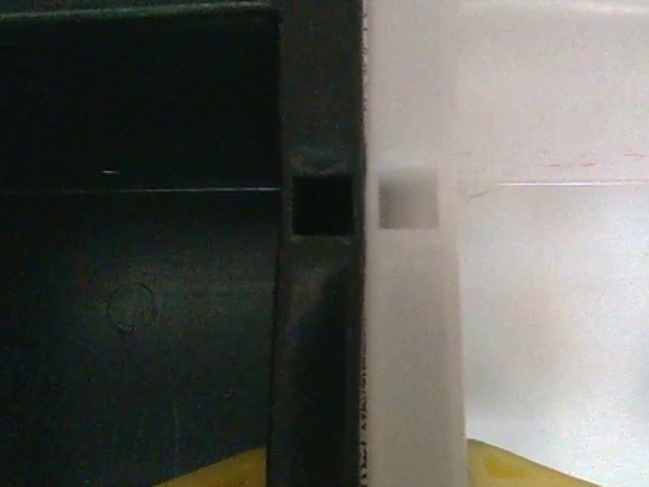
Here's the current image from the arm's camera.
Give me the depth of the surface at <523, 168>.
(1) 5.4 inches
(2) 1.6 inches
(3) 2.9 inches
1
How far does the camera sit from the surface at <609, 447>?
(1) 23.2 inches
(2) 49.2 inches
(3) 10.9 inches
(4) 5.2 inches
4
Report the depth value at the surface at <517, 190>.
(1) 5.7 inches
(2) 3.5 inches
1
